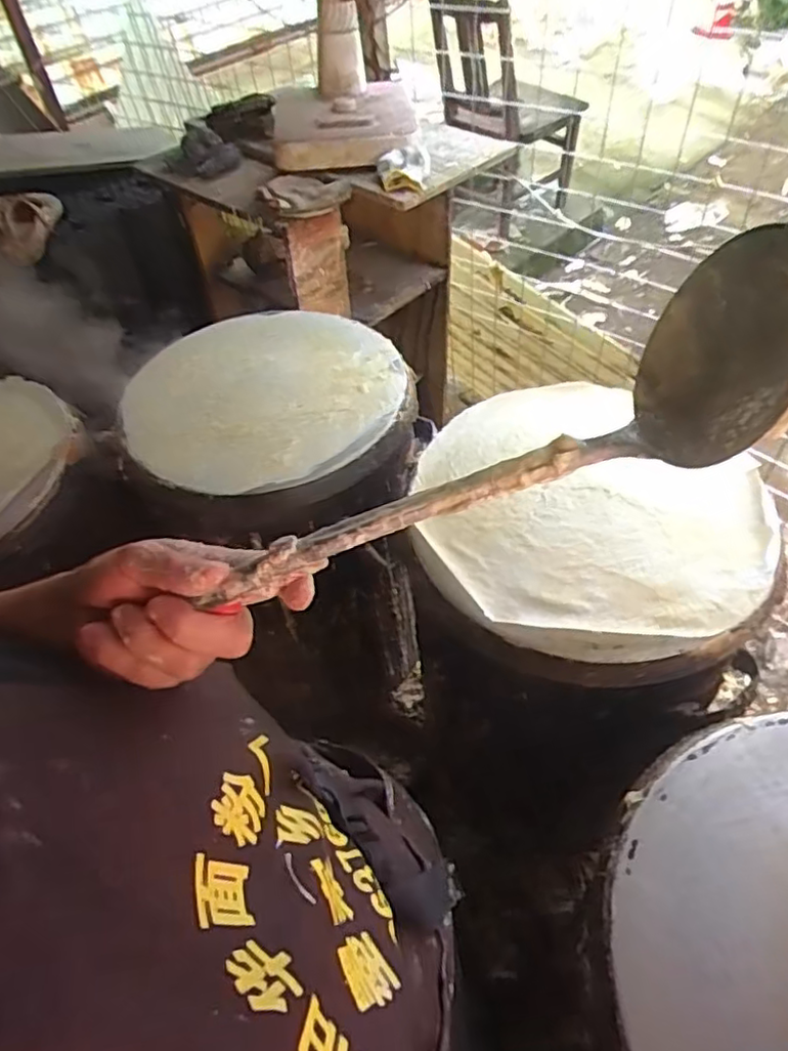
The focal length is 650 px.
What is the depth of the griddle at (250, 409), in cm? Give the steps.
Edges: (118, 413), (418, 413)
Real size ≈ 40.2 cm
Apparent size = 418 - 118 = 300 px
Distance from the camera = focal length × real size / apparent size = 650 × 40.2 / 300 = 87.1 cm
